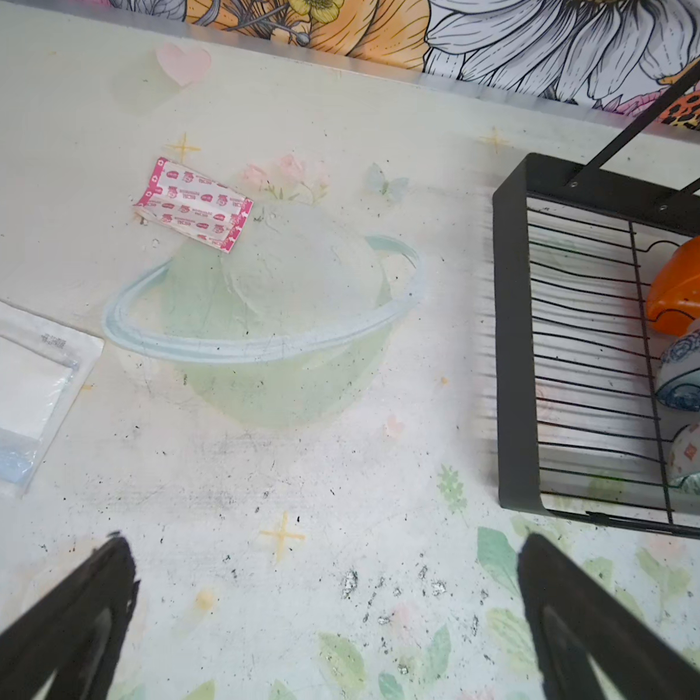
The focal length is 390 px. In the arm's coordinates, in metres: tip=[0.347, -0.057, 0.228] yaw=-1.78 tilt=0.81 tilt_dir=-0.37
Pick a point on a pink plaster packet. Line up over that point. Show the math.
Pink plaster packet: pixel (194, 203)
Where the gripper would land: (276, 509)
Error right in the picture ≈ -0.080 m
Error up in the picture ≈ 0.238 m
Picture right, in the arm's axes = (cos(yaw), sin(yaw)) = (cos(-1.78), sin(-1.78)) = (-0.208, -0.978)
Picture up, in the arm's axes = (-sin(yaw), cos(yaw)) = (0.978, -0.208)
Move = error right * picture right + error up * picture up = -0.080 * (-0.208, -0.978) + 0.238 * (0.978, -0.208) = (0.249, 0.029) m
New position = tip + move = (0.347, -0.057) + (0.249, 0.029) = (0.596, -0.028) m
Distance to move = sqrt(0.249^2 + 0.029^2) = 0.251 m
Already lined up (within 0.02 m)? 0.251 >= 0.02, so no
